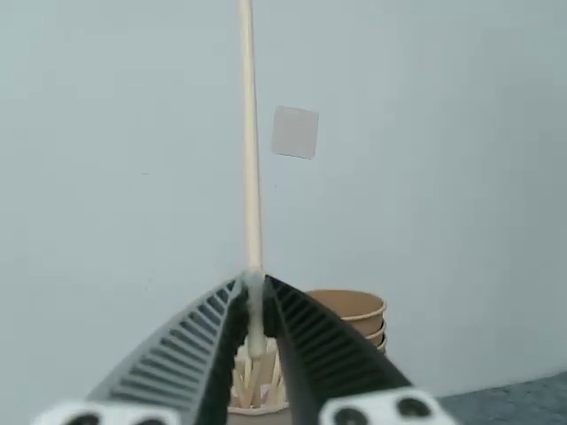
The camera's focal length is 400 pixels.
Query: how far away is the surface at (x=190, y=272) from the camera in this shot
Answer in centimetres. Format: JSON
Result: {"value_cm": 45.8}
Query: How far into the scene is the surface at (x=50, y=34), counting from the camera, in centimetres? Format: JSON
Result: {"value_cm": 40.3}
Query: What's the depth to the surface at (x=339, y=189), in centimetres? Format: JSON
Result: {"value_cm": 51.2}
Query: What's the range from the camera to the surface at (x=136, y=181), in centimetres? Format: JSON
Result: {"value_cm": 43.5}
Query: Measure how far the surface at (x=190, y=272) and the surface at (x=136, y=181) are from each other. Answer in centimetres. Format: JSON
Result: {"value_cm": 11.8}
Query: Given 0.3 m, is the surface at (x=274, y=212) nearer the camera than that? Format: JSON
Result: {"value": false}
